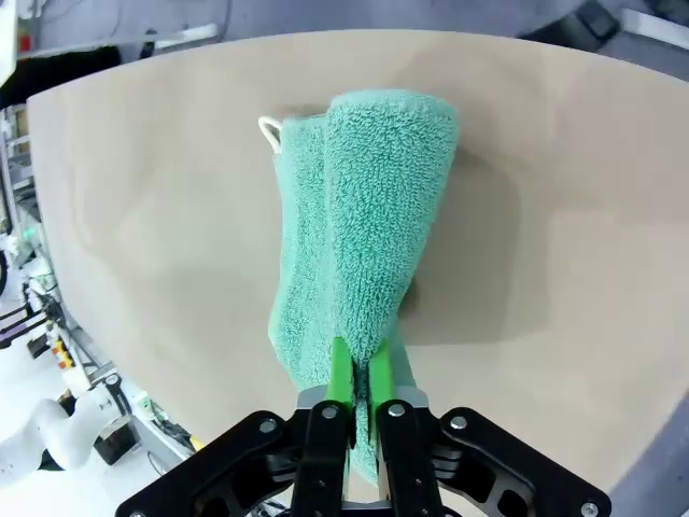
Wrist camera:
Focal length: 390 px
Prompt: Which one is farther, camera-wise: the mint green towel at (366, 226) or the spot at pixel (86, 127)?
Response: the spot at pixel (86, 127)

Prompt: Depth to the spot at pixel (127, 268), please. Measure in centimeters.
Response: 51.6cm

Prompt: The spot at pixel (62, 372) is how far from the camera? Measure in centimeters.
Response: 197.1cm

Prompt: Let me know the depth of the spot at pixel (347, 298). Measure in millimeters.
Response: 136mm

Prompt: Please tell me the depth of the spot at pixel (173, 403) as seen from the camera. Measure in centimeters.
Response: 61.5cm

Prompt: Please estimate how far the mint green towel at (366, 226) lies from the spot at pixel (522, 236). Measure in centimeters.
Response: 11.7cm

